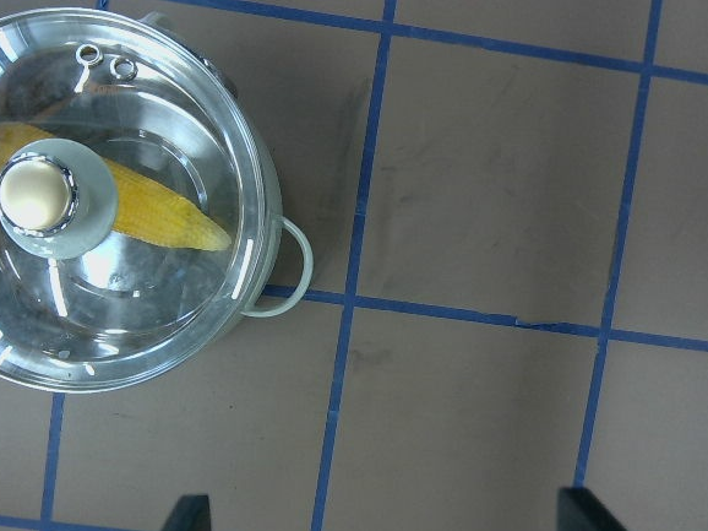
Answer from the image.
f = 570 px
Operator: For alignment with the corn at column 157, row 211, would you move the gripper left or right?
Robot: Left, no doubt.
Operator: How far is the lid at column 177, row 307 from where the fingertips are, in mm?
Robot: About 298 mm straight-line.
Operator: How much reach is still needed along the approach axis to get level with the corn at column 157, row 211, in mm?
Robot: 256 mm or so.
